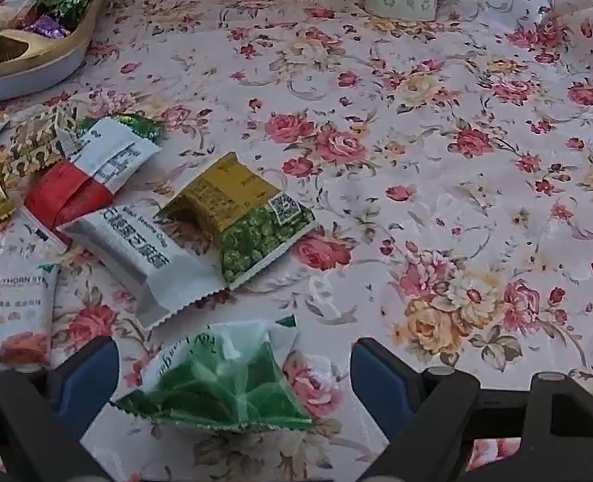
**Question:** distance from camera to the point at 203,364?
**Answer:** The camera is 0.162 m from the point at 203,364.

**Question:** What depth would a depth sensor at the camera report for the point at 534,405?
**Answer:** About 0.081 m from the camera.

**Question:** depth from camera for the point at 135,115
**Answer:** Roughly 0.280 m.

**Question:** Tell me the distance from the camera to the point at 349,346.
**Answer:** It's roughly 0.197 m from the lens.

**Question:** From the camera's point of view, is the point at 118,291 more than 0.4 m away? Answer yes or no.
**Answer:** no

